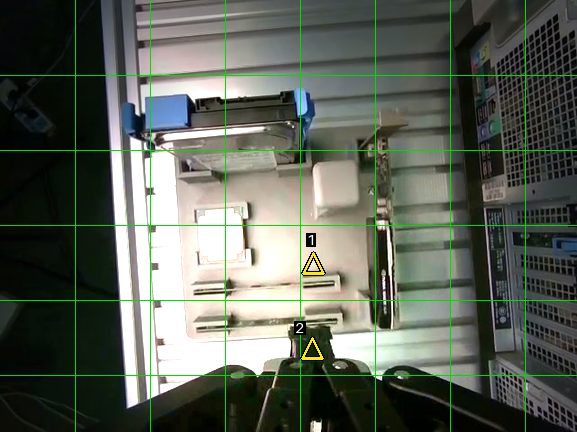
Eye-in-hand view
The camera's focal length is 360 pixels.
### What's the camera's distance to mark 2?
12.7 cm

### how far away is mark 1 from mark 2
23.3 cm

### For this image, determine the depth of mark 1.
35.9 cm

